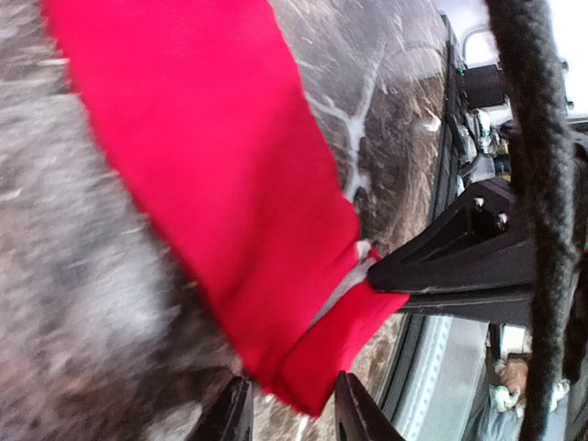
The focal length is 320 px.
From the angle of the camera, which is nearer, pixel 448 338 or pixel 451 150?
pixel 448 338

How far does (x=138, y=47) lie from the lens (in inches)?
2.81

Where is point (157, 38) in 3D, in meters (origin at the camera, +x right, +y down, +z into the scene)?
(-0.037, -0.053, 0.075)

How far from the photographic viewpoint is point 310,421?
0.122 metres

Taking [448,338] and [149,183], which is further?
[448,338]

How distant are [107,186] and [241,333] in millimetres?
60

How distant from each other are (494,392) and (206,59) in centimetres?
102.8

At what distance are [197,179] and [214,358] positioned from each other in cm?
5.4

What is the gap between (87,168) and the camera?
0.065 meters

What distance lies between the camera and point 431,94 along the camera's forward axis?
270mm

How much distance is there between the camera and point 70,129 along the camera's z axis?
0.061m

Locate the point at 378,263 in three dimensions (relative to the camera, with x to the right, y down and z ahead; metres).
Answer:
(0.040, 0.018, 0.131)

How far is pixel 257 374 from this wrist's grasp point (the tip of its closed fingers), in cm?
1.6

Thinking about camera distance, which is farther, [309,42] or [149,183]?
[309,42]

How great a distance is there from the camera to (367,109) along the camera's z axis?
0.542ft

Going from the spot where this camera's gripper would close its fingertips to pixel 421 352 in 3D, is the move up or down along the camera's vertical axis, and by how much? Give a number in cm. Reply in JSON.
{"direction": "down", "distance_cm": 5.4}

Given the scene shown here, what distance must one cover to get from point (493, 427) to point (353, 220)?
37.83 inches

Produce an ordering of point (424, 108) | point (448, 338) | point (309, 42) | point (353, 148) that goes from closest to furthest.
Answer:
1. point (309, 42)
2. point (353, 148)
3. point (424, 108)
4. point (448, 338)

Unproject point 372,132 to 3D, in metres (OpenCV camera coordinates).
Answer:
(0.048, -0.050, 0.168)

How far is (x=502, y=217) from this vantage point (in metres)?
0.114

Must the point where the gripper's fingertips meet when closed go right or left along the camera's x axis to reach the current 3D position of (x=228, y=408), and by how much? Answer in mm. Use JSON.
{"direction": "left", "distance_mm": 16}

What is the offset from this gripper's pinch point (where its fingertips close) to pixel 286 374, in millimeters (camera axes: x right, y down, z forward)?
(-2, 3, 14)

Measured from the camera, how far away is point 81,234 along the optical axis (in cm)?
6.3

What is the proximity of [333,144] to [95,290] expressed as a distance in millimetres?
112

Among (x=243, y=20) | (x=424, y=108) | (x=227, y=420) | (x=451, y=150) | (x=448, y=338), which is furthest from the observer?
(x=451, y=150)

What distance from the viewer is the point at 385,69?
0.625ft

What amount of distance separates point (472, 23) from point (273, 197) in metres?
0.589
